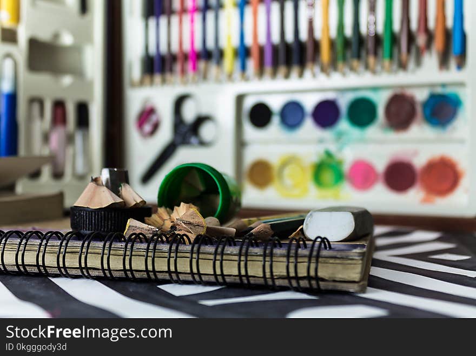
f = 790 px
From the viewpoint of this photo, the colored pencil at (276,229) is 44.4 cm away.
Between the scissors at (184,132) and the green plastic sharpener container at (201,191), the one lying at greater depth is the scissors.
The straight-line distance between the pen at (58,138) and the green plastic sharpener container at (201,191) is 20.7 cm.
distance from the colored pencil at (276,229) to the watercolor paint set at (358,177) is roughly 19.0 cm
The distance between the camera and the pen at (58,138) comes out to 64.9 cm.
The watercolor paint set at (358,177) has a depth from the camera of 61.7 cm.
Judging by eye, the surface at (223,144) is 65.4 cm from the camera.
